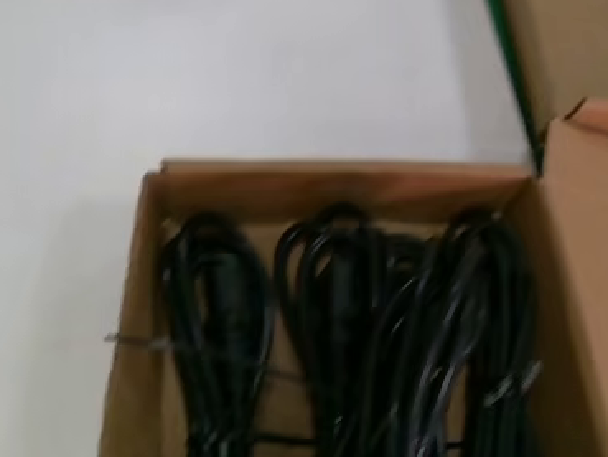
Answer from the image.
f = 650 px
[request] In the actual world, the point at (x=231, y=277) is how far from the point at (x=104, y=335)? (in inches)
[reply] My estimate is 2.5 in.
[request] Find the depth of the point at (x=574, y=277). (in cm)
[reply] The depth is 29.2 cm.
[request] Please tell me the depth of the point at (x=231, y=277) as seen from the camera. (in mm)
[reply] I'd say 301 mm.
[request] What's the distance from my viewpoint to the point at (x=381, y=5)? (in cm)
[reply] The camera is 41.9 cm from the point at (x=381, y=5).
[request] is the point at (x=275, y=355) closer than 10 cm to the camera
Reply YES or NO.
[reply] NO
